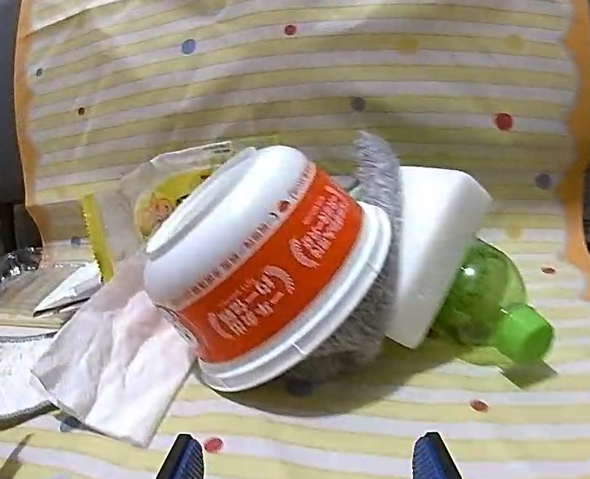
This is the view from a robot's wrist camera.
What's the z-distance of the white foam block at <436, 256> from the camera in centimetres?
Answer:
25.6 cm
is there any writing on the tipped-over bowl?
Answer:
yes, there is
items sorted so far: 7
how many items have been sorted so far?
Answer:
7 items have been sorted so far.
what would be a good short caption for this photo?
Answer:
a pile of household odds and ends
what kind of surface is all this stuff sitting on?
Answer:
a striped cloth with colourful dots
